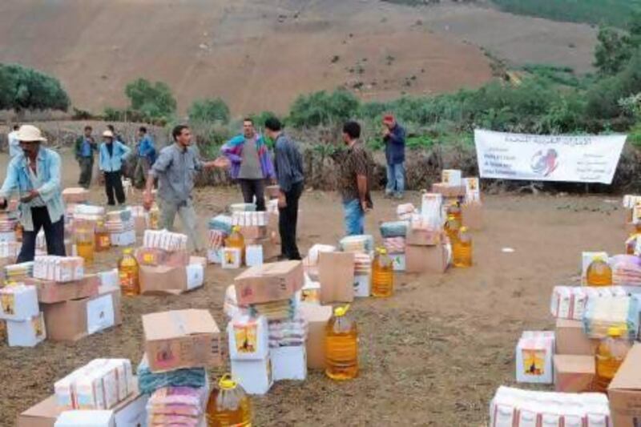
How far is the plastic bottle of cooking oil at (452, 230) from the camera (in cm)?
1076.6
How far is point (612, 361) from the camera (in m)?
5.262
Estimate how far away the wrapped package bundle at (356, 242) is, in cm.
870.3
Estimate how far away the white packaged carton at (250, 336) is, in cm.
579.3
